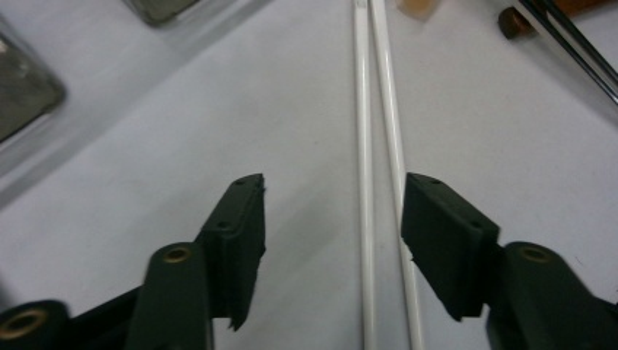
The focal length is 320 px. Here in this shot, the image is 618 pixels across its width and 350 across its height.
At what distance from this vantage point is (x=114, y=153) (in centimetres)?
14.6

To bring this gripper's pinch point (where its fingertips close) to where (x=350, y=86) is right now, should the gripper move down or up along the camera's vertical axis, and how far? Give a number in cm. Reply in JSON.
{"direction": "up", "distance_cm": 5.3}

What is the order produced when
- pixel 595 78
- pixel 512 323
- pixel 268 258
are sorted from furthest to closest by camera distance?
pixel 595 78, pixel 268 258, pixel 512 323

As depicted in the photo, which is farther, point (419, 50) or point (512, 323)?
point (419, 50)

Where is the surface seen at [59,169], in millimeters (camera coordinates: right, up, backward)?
(-114, 2, -143)

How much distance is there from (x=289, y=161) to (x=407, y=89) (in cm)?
7.2

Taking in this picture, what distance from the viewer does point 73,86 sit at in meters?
0.154

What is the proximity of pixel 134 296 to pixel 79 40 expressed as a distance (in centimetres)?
15.9

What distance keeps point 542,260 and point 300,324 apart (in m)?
0.095

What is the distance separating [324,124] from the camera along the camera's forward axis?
0.509 feet

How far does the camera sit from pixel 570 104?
0.540ft

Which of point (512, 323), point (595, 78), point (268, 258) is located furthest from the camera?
point (595, 78)

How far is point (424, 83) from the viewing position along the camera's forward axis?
16.4 cm

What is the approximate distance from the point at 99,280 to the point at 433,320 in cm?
14.2

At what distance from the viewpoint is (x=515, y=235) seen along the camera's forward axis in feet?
0.474

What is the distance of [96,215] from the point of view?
5.46 inches

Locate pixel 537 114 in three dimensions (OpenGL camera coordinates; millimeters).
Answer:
(118, 31, -162)

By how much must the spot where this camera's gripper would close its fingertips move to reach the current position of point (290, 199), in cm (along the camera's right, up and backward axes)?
(-1.8, -0.3, -3.1)

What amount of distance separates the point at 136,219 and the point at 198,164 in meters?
0.036

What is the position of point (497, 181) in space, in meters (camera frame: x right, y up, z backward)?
(0.091, -0.003, -0.151)

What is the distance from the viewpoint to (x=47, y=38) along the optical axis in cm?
16.0

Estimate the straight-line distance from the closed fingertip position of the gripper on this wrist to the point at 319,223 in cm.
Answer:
3.3

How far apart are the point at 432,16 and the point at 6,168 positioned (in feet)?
0.737

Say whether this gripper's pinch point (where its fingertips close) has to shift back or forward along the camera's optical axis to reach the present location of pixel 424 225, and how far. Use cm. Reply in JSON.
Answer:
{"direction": "back", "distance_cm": 2.6}

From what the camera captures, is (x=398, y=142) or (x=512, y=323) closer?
(x=512, y=323)

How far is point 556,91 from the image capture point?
6.55 inches
